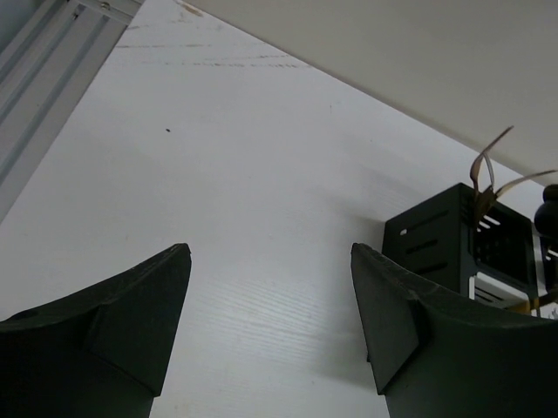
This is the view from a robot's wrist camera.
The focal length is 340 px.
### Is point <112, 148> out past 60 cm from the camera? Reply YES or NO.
NO

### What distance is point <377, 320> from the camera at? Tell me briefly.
The depth of point <377, 320> is 10.8 cm.

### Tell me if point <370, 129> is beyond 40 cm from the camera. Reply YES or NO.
YES

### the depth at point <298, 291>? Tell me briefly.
The camera sees point <298, 291> at a depth of 38.7 cm.

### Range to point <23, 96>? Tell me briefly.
Point <23, 96> has a depth from the camera of 36.4 cm.

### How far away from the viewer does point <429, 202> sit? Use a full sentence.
From the viewpoint of this photo, point <429, 202> is 39.8 cm away.

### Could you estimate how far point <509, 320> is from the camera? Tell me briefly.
The scene depth at point <509, 320> is 6.4 cm.

